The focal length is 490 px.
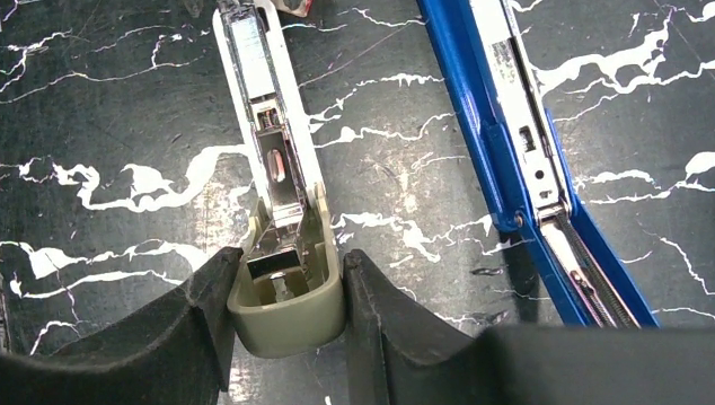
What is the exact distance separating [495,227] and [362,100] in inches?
3.34

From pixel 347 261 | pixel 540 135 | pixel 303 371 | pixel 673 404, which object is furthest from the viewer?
pixel 303 371

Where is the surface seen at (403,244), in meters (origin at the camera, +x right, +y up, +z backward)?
(0.021, -0.019, -0.230)

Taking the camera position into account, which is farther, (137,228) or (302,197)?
(137,228)

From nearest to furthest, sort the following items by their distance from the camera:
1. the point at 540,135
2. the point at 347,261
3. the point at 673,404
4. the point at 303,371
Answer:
the point at 673,404
the point at 347,261
the point at 540,135
the point at 303,371

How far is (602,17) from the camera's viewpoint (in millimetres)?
235

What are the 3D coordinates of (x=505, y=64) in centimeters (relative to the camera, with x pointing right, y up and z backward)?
(6.0, 5.6, -20.5)

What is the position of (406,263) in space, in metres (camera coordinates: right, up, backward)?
(0.022, -0.028, -0.230)

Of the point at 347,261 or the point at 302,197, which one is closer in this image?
the point at 347,261

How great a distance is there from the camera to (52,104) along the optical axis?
8.75 inches

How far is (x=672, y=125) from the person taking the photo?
23.6 centimetres

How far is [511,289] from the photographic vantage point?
0.232 meters

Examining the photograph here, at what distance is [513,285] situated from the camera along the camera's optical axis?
23.2 cm

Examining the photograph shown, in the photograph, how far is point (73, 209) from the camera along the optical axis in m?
0.222

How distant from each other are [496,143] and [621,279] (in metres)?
0.070

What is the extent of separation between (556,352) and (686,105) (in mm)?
250

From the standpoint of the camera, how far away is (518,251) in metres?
0.232

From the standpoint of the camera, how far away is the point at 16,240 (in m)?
0.221

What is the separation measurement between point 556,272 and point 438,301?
2.20 inches

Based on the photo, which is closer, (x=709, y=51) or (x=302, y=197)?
(x=302, y=197)

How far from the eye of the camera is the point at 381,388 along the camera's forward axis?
73 mm

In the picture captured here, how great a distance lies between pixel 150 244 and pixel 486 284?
0.520 ft

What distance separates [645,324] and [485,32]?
125mm
